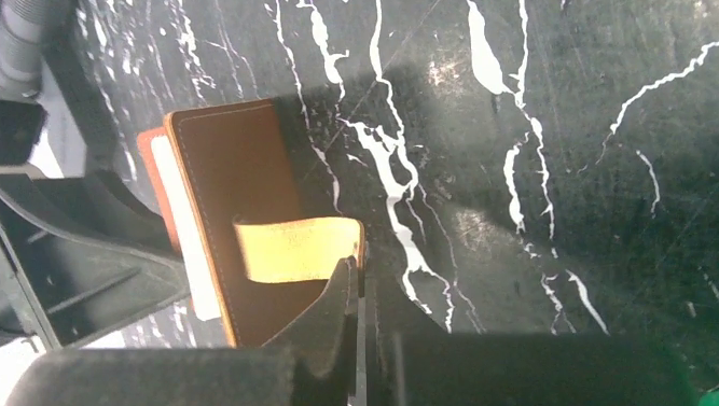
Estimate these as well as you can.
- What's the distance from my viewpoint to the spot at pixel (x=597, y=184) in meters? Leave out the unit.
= 0.122
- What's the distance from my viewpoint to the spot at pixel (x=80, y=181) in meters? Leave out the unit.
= 0.299
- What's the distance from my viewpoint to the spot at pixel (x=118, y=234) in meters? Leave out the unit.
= 0.278
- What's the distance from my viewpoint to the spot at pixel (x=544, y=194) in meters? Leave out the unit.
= 0.134
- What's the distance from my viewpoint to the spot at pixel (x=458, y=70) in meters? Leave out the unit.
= 0.143
